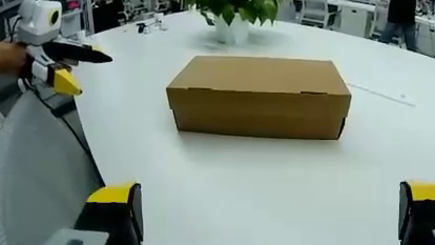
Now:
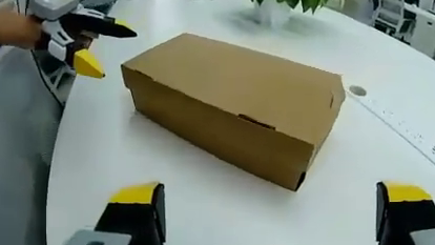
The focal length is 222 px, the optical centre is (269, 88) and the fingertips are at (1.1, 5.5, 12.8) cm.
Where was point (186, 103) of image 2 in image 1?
[243, 100]
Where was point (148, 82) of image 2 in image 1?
[206, 94]
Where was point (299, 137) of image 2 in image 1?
[342, 93]
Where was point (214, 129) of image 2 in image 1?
[270, 112]
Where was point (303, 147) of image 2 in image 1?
[345, 99]
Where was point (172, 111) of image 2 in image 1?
[224, 113]
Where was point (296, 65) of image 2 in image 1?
[296, 60]
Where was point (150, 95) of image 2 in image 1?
[202, 105]
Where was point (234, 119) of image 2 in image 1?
[296, 96]
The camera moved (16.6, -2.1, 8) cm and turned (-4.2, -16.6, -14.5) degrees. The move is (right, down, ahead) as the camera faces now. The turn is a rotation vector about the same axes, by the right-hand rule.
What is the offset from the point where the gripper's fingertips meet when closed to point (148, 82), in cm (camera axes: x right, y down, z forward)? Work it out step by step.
Same point in image 1: (206, 94)
Lens distortion: too large to triangulate
Estimated depth ~ 26.5 cm
Right of the camera ~ -16.2 cm
Down from the camera ~ -0.9 cm
From the fingertips = (right, down, depth) - fingertips = (-16.2, -0.9, 26.5) - (1.1, 5.5, 12.8) = (-17.3, -6.4, 13.7) cm
Between the fingers? no
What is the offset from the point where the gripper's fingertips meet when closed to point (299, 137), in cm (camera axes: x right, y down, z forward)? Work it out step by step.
Same point in image 1: (342, 93)
Lens distortion: small
Corrected for the turn = (342, 93) rotated by (4.2, 16.6, 14.5) degrees = (420, 106)
Parallax in x = 420 - 299 = 121 px
Pixels from centre = 420 - 269 = 151 px
Depth = (focal length * move right - pixels from centre * move ahead) / parallax = (222 * 16.6 - 151 * 8) / 121 = (3685.2 - 1208) / 121 = 2477.2 / 121 = 20.5 cm
Right of the camera = (x - centre x) * depth / focal length = (299 - 269) * 20.5 / 222 = 2.8 cm
Down from the camera = (y - centre y) * depth / focal length = (137 - 88) * 20.5 / 222 = 4.5 cm
From the fingertips = (right, down, depth) - fingertips = (2.8, 4.5, 20.5) - (1.1, 5.5, 12.8) = (1.7, -1.0, 7.7) cm
Between the fingers? no
